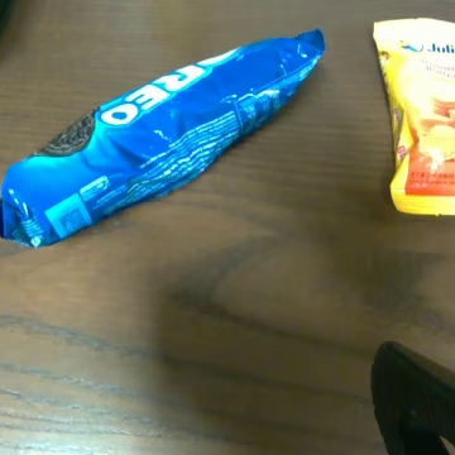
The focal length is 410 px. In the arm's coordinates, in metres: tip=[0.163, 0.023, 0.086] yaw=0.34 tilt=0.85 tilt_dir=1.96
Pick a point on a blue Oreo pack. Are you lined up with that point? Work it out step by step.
Blue Oreo pack: at (139, 147)
Where the gripper would land if it went straight down: (179, 392)
Offset right in the image ≈ -0.018 m
Offset up in the image ≈ 0.105 m
Image right, in the arm's axes = (cos(yaw), sin(yaw)) = (cos(0.34), sin(0.34)) = (0.943, 0.333)
Image up, in the arm's axes = (-sin(yaw), cos(yaw)) = (-0.333, 0.943)
Move = offset right * image right + offset up * image up = -0.018 * (0.943, 0.333) + 0.105 * (-0.333, 0.943) = (-0.052, 0.093) m
Target = tip + move = (0.163, 0.023) + (-0.052, 0.093) = (0.111, 0.116) m
Length of the move = sqrt((-0.052)^2 + 0.093^2) = 0.107 m
Lined up (within 0.02 m)? 0.107 >= 0.02, so no
